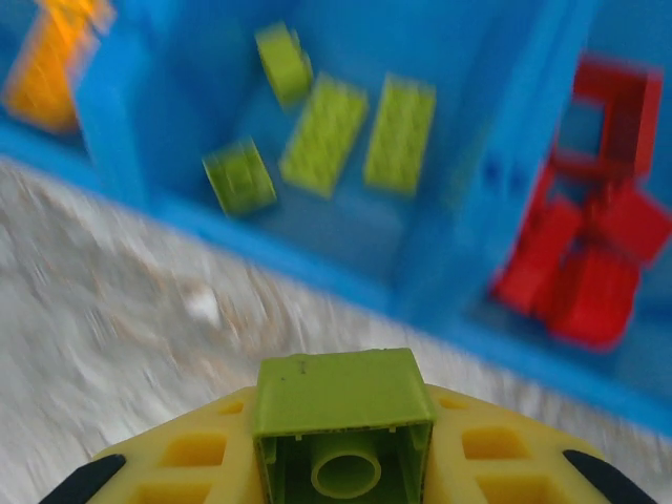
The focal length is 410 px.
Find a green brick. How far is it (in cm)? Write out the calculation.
Location: (343, 420)
Edge pixels: (254, 426), (432, 426)
Size in pixels = 432 − 254 = 178 px
Actual size ≈ 2.9 cm
Distance = focal length × actual size ÷ size in pixels = 410 × 2.9 ÷ 178 = 6.7 cm
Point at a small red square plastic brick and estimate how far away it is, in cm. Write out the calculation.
Location: (622, 215)
Edge pixels: (614, 246), (643, 194)
Size in pixels = √((643 − 614)² + (246 − 194)²) = 60 px
Actual size ≈ 3.4 cm
Distance = focal length × actual size ÷ size in pixels = 410 × 3.4 ÷ 60 = 23.2 cm
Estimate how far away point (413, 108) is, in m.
0.244
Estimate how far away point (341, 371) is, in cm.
7.5
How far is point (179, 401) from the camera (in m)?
0.246
